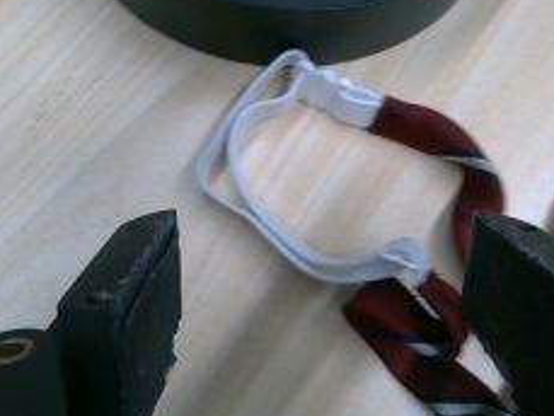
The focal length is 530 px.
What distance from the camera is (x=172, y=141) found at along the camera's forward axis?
0.515ft

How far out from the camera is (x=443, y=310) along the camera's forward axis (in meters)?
0.134

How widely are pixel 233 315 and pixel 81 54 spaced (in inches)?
3.65

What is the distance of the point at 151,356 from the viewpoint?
83 mm

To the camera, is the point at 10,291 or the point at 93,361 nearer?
the point at 93,361

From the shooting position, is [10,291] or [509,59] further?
[509,59]

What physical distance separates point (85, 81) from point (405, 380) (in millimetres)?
128

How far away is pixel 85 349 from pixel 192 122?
10.0cm

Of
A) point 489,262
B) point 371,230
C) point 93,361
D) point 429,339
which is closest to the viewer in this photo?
point 93,361

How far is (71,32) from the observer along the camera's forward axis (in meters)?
0.164

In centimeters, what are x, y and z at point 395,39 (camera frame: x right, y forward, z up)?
(3.7, 16.3, 5.2)

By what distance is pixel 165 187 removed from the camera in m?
0.154

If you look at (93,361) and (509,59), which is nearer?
(93,361)

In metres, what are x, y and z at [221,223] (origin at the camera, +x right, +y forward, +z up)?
(-0.016, 0.152, -0.005)

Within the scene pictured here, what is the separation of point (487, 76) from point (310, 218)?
74mm

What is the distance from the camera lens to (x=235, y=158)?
153 mm

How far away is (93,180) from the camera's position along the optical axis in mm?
153

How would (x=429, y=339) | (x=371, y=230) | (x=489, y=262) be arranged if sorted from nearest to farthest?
(x=489, y=262) → (x=429, y=339) → (x=371, y=230)

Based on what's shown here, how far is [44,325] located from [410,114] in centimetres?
11.7

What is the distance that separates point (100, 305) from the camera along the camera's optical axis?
6.9 cm

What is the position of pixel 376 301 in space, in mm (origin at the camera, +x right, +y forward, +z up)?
(26, 137, -24)

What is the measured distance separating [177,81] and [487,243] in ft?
0.349

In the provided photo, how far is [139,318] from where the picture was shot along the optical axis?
7.7 cm
